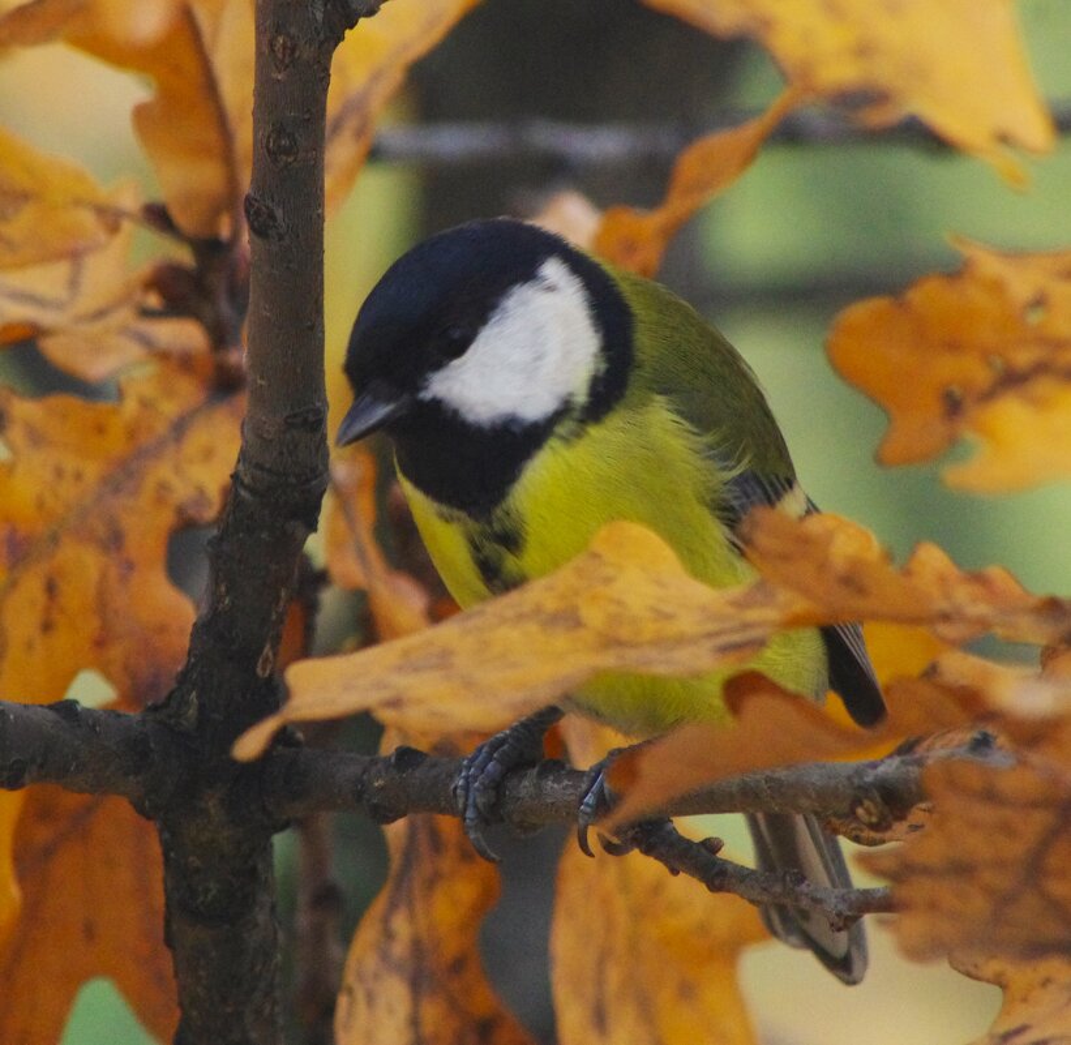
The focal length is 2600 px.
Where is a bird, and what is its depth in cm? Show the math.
Location: (582, 453)
Edge pixels: (436, 239), (864, 969)
Apparent span = √((864 − 436)² + (969 − 239)²) = 846 px
Actual span ≈ 9.8 cm
Distance from the camera = focal length × actual span ÷ apparent span = 2600 × 9.8 ÷ 846 = 30.1 cm
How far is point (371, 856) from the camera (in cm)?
42.0
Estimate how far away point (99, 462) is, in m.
0.267
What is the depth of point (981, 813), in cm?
17.9
